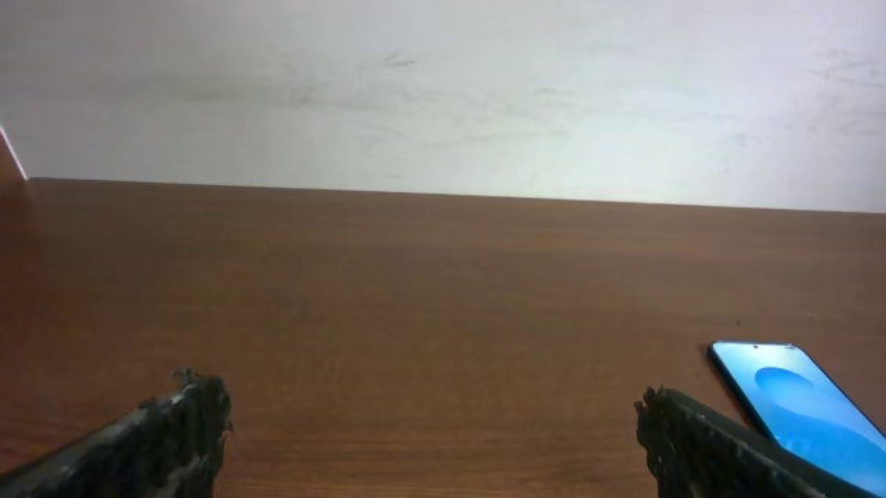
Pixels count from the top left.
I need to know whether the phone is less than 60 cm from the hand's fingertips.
yes
